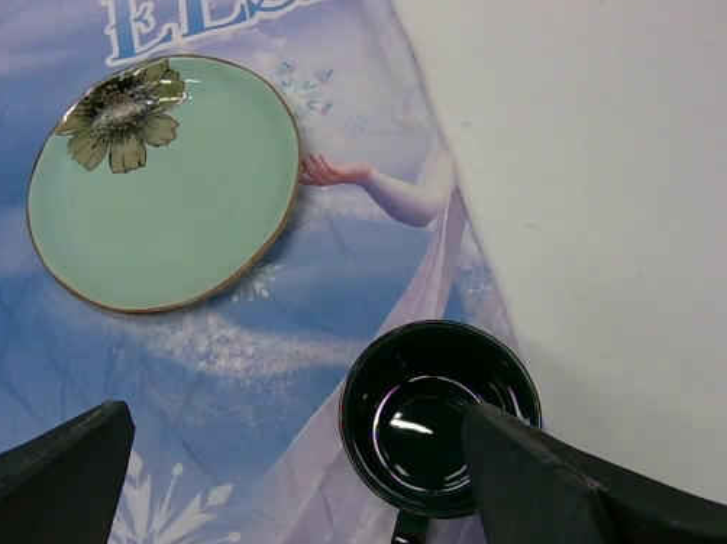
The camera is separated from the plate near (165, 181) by 0.406 meters.
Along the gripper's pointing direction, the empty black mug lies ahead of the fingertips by 0.093 meters.
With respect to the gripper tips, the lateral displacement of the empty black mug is 0.084 meters to the right.
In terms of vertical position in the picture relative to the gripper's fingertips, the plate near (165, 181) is further up.
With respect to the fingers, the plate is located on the left.
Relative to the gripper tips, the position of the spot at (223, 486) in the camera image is lower.
